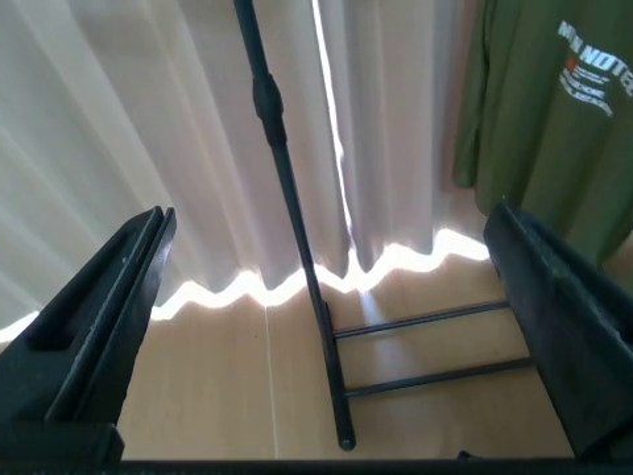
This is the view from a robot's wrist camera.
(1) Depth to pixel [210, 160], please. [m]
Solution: 0.780 m
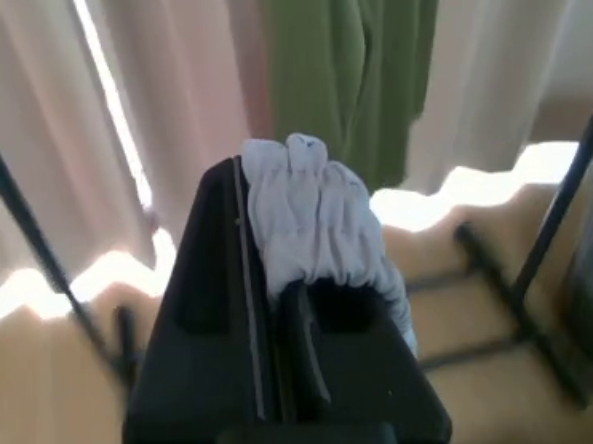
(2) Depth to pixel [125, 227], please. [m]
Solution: 0.837 m
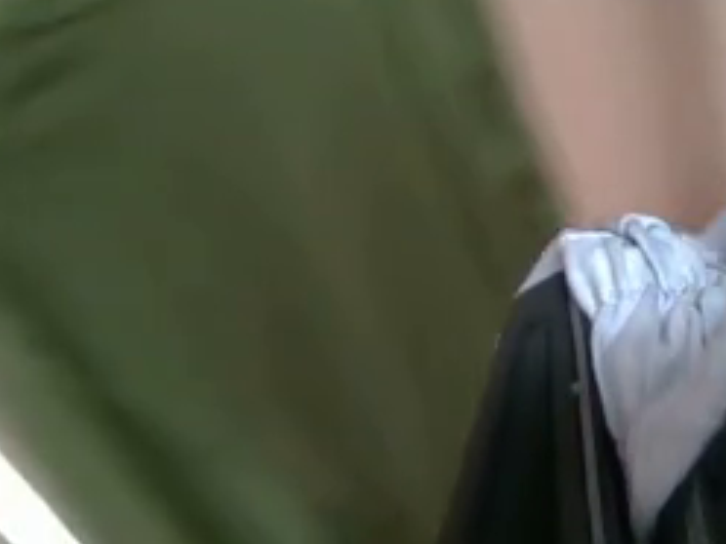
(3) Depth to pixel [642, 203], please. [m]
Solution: 0.781 m
